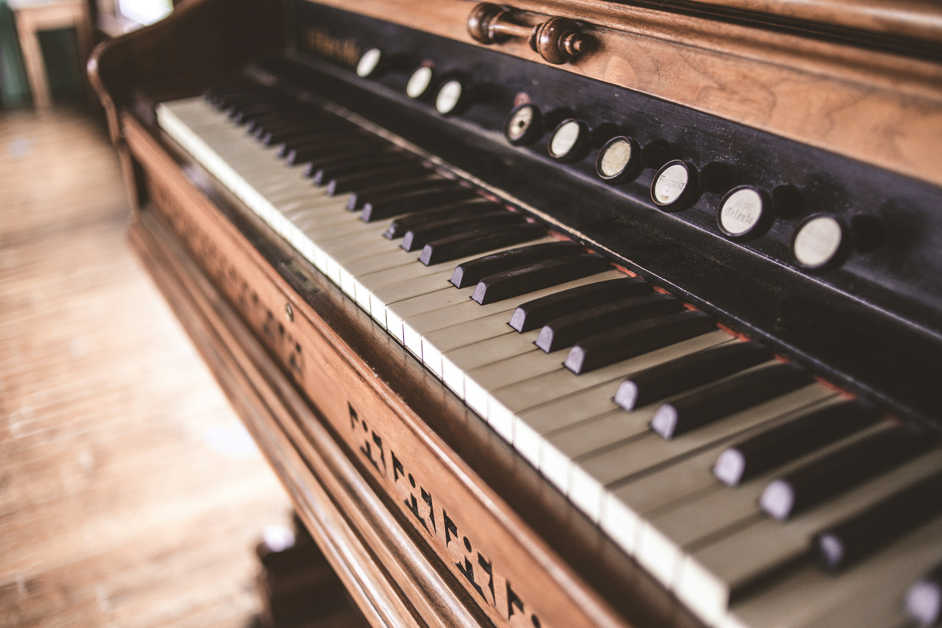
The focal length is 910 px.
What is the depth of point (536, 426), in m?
0.423
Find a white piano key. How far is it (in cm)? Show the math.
Pixel: (665, 451)
Edges: (566, 493), (826, 389)
Apparent size = sqrt((826 - 566)^2 + (493 - 389)^2) = 280 px
True size ≈ 12.4 cm
Distance from the camera = focal length * true size / apparent size = 910 * 12.4 / 280 = 40.3 cm
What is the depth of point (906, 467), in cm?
39.0
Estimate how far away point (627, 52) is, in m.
0.524
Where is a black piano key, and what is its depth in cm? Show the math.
Pixel: (842, 470)
Edges: (761, 506), (925, 434)
Apparent size = sqrt((925 - 761)^2 + (506 - 434)^2) = 179 px
True size ≈ 7.5 cm
Distance from the camera = focal length * true size / apparent size = 910 * 7.5 / 179 = 38.1 cm
